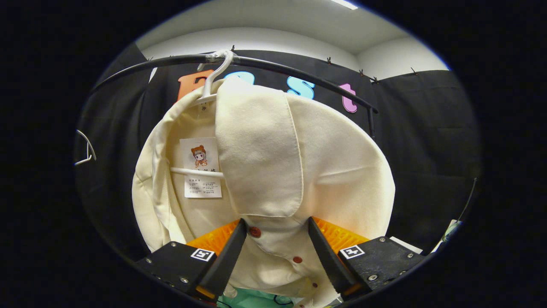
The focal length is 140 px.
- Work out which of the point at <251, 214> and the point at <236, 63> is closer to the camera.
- the point at <251, 214>
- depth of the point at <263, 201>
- about 12.0cm
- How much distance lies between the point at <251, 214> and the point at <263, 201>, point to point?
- about 2.3cm
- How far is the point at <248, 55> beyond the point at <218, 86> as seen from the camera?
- about 58.4cm
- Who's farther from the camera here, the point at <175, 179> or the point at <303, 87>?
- the point at <303, 87>
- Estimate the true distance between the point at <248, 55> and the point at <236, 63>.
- about 93.2cm
